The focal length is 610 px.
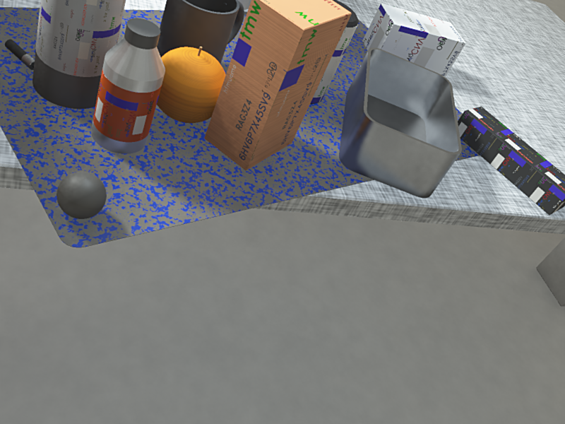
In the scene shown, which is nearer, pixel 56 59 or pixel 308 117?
pixel 56 59

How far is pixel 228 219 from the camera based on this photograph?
1642mm

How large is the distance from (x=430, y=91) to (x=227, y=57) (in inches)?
11.35

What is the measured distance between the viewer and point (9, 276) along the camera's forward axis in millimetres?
1283

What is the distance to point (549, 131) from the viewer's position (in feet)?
3.365

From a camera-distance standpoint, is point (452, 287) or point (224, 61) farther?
point (452, 287)

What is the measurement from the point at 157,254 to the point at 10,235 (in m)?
0.326

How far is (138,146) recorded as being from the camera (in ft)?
2.019

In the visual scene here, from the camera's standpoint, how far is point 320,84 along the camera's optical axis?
78.4 cm

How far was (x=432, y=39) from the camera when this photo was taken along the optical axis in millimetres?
960

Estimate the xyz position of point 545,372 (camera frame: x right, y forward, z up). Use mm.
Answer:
(710, 1654, -433)

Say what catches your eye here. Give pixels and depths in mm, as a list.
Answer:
- ball (81, 195): 504 mm
- bin (403, 110): 884 mm
- mug (200, 25): 694 mm
- box (513, 159): 839 mm

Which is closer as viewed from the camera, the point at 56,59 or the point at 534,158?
the point at 56,59

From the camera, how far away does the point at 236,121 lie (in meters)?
0.638

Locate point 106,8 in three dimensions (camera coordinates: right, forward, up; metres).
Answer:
(-0.163, 0.568, 0.189)

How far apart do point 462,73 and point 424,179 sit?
42.9 cm

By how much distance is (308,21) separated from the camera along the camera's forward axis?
0.566 m

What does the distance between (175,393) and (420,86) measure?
76.9 cm
